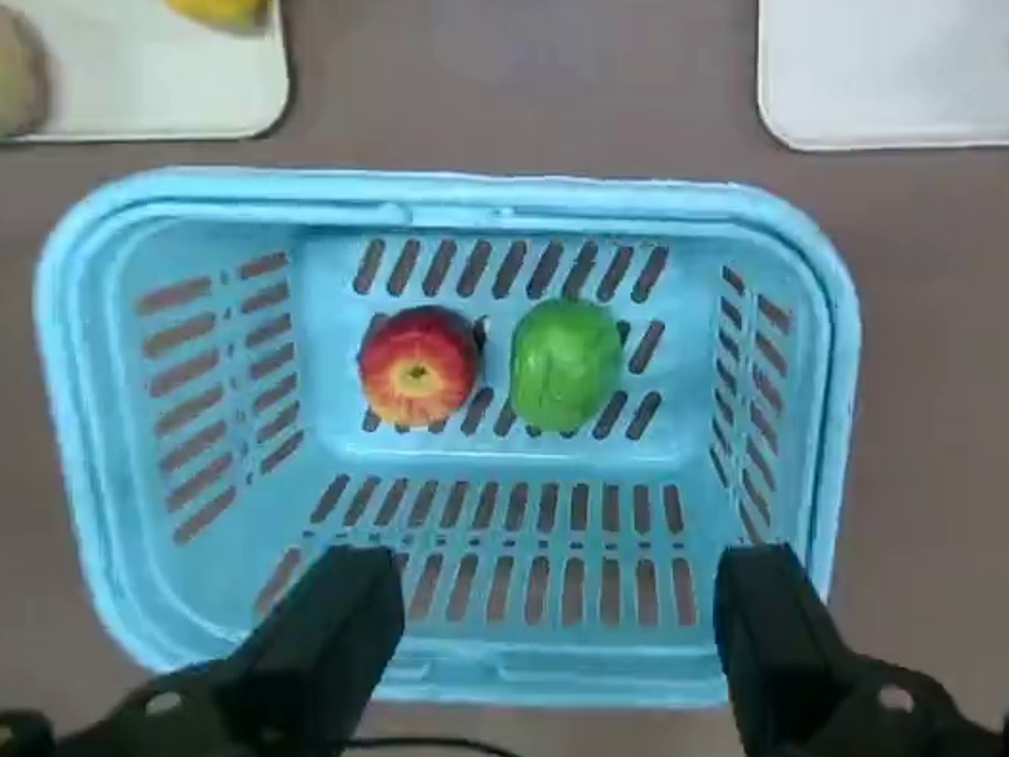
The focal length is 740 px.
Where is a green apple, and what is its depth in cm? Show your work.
Position in the image: (564, 343)
Edges: (566, 301), (566, 431)
Size in pixels = 431 - 301 = 130 px
True size ≈ 7.4 cm
Depth = focal length × true size / size in pixels = 740 × 7.4 / 130 = 42.1 cm
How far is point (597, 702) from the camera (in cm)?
33.5
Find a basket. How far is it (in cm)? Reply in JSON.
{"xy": [209, 299], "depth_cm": 36.4}
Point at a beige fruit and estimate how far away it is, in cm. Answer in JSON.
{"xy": [29, 104], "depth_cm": 41.6}
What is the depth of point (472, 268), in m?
0.460
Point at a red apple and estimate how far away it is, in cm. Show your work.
Position in the image: (421, 360)
Edges: (418, 308), (418, 425)
Size in pixels = 425 - 308 = 117 px
True size ≈ 6.7 cm
Depth = focal length × true size / size in pixels = 740 × 6.7 / 117 = 42.4 cm
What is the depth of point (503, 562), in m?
0.409
